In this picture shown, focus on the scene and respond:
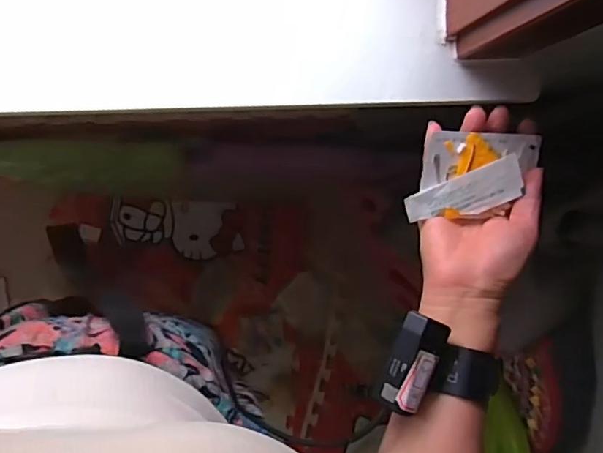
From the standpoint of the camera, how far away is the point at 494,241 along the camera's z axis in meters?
0.436

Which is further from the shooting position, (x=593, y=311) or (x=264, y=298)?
(x=264, y=298)

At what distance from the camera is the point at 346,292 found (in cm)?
144.5

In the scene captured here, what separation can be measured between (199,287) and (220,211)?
0.188 metres

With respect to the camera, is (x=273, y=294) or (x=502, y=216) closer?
(x=502, y=216)

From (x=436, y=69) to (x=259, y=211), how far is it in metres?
0.977

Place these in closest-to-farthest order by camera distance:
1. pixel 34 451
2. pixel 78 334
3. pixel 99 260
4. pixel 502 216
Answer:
pixel 34 451
pixel 78 334
pixel 502 216
pixel 99 260

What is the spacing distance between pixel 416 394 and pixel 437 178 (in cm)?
16.6

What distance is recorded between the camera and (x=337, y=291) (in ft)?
4.776

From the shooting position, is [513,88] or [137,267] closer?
[513,88]

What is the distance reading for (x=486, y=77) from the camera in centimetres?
44.0

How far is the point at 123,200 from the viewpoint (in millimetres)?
1315

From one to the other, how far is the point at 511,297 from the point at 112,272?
34.02 inches

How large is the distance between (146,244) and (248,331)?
1.074ft

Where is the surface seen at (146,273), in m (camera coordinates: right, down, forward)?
(-0.363, 0.111, 1.310)

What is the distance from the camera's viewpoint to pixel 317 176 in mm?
1401

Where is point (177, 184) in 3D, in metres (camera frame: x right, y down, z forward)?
(-0.290, -0.098, 1.315)

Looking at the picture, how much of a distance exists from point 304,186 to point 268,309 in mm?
318

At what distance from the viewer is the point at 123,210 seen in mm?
1313

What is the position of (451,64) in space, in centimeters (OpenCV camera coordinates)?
(11.5, -12.4, 43.9)

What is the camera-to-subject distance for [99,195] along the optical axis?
1301 mm

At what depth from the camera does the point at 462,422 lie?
15.78 inches

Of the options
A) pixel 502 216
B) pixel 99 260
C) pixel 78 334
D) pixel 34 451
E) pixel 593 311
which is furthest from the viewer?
pixel 99 260
